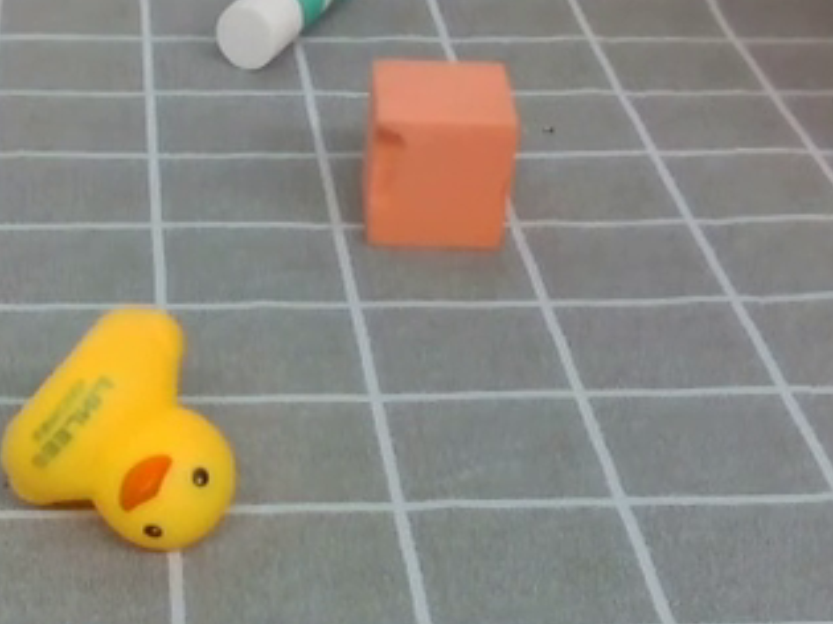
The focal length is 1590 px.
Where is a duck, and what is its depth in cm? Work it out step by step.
Pixel: (120, 442)
Edge pixels: (55, 371), (220, 520)
Size in the image = sqrt((220 - 55)^2 + (520 - 371)^2) = 222 px
True size: about 4.5 cm
Depth = focal length * true size / size in the image = 1590 * 4.5 / 222 = 32.2 cm
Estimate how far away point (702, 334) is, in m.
0.405
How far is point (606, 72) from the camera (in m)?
0.520
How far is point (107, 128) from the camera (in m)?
0.480
